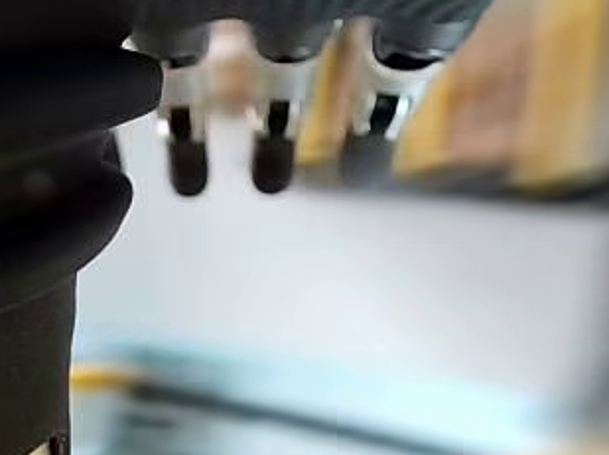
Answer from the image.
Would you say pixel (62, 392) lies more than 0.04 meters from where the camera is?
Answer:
Yep
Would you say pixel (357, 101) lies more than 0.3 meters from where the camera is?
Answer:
Nope
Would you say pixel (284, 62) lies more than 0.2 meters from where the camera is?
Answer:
Nope
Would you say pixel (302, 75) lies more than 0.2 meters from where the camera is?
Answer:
Nope
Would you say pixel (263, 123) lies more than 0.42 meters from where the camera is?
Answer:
Nope
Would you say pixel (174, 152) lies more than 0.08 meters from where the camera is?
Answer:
Yep
